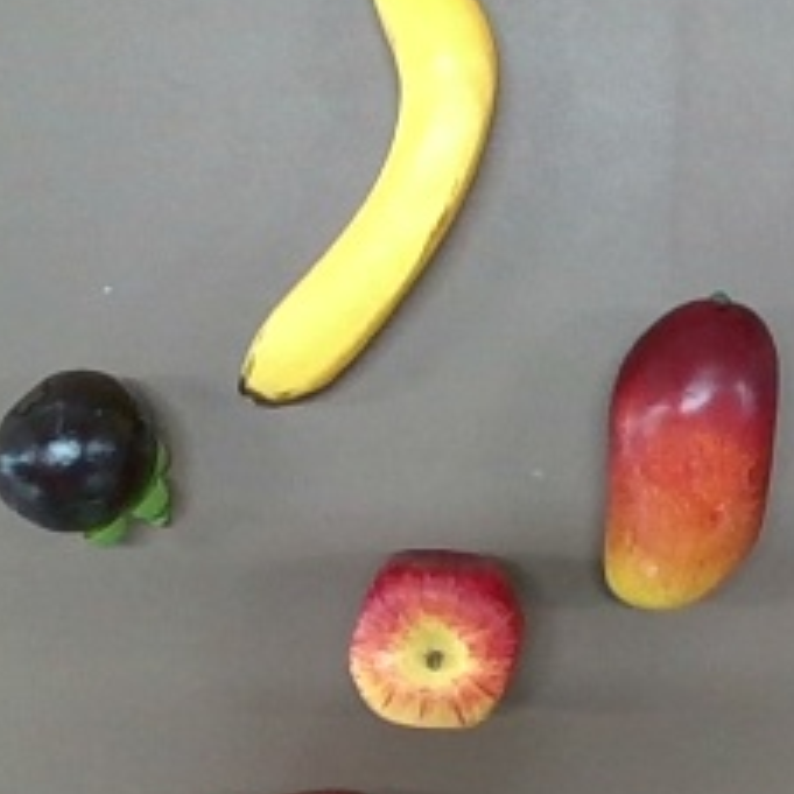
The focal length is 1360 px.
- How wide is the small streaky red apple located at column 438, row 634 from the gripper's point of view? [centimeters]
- 6.1 centimeters.
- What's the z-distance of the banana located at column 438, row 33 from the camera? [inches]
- 19.9 inches.
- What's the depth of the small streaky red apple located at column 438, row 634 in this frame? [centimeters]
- 49.7 centimeters.
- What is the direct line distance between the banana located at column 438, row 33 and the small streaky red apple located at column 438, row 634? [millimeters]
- 223 millimeters.
